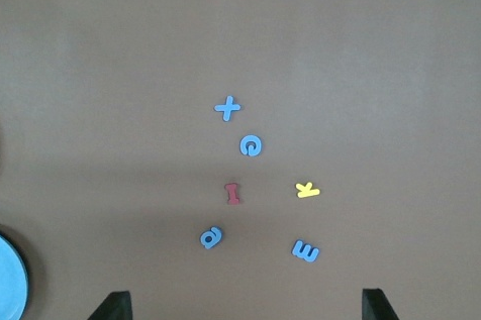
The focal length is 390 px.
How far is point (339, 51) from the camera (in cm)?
57.8
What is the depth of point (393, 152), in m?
0.587
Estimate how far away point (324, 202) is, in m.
0.594
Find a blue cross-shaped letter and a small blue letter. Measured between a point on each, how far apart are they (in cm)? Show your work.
Blue cross-shaped letter: pixel (229, 107), depth ≈ 58.4 cm
Small blue letter: pixel (302, 250), depth ≈ 59.4 cm
Offset across the image ≈ 24.3 cm
Depth offset = 59.4 - 58.4 = 1.0 cm
Distance = √(offset across the image² + depth offset²) = √(24.3² + 1.0²) = 24.3 cm
